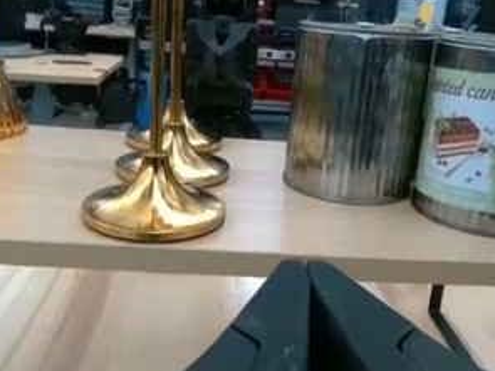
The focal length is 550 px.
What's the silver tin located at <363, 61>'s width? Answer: About 6.9 centimetres.
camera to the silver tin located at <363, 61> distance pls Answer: I'd say 27.3 centimetres.
